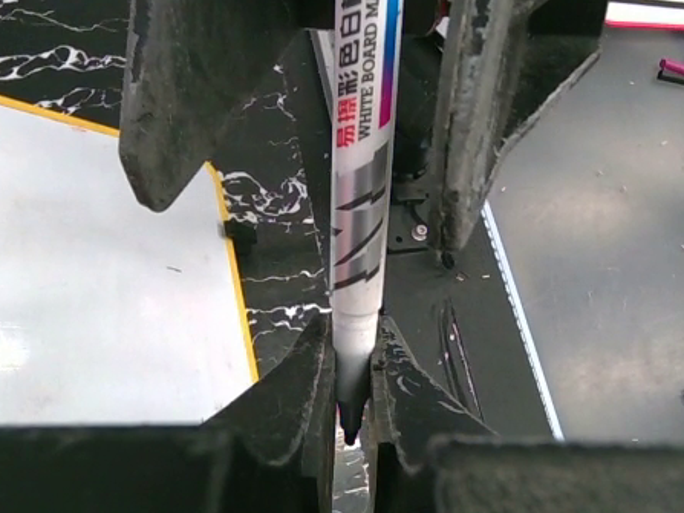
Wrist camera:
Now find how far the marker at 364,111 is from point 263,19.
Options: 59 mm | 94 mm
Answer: 59 mm
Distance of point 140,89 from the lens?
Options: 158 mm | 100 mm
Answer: 100 mm
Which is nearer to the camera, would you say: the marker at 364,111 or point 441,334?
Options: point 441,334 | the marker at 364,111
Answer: the marker at 364,111
